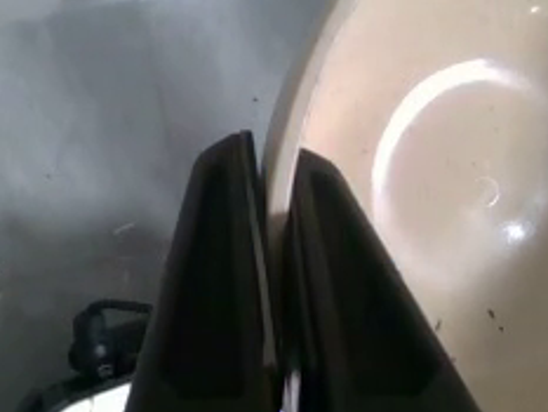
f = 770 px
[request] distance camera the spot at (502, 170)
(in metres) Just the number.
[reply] 0.168
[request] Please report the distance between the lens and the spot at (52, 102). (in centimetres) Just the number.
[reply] 71.6
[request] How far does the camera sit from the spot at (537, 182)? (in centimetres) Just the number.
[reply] 17.0
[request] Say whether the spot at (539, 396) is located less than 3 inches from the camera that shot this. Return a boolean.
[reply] False
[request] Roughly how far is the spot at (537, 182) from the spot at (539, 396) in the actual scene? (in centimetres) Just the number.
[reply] 4.6
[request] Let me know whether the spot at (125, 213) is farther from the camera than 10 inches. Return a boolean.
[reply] True
